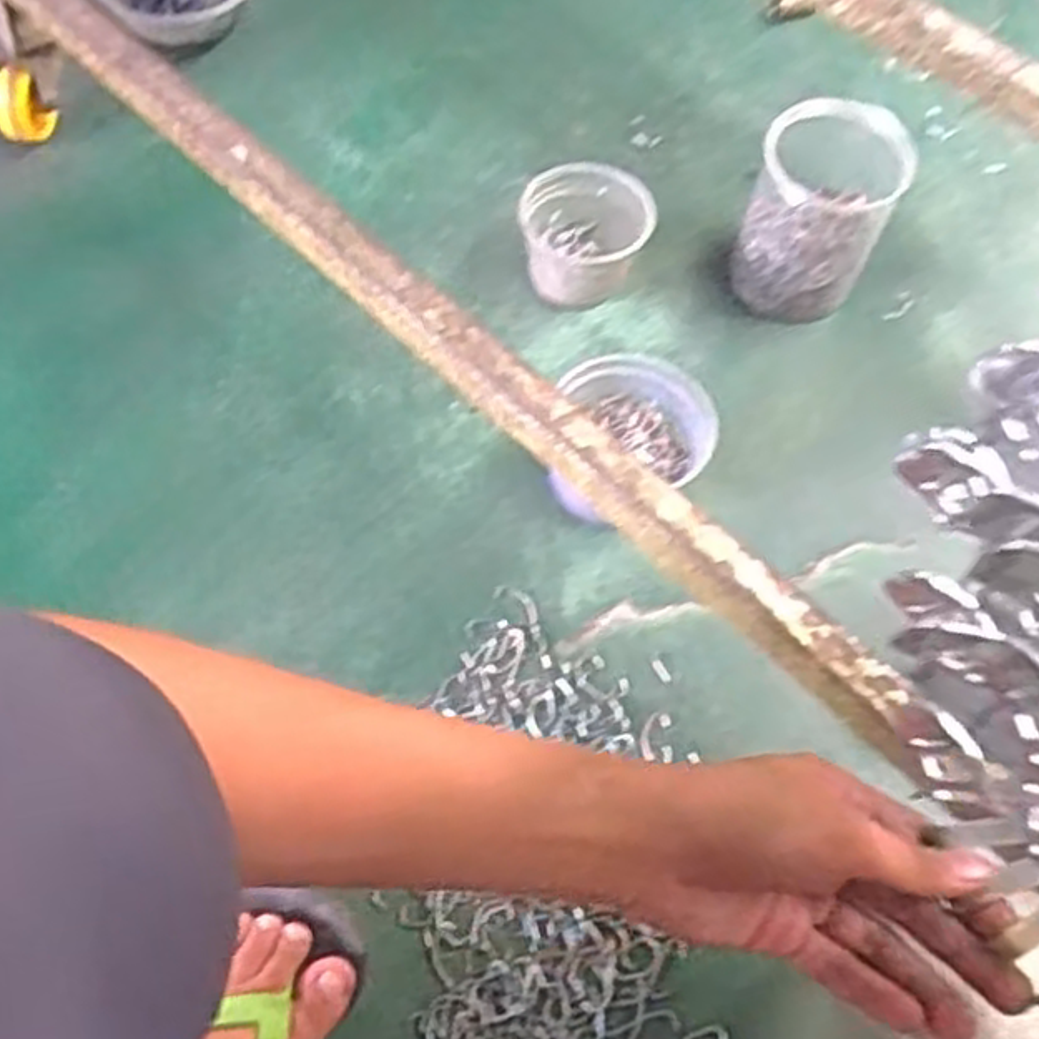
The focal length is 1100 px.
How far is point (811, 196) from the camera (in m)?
0.81
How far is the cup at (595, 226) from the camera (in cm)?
90.4
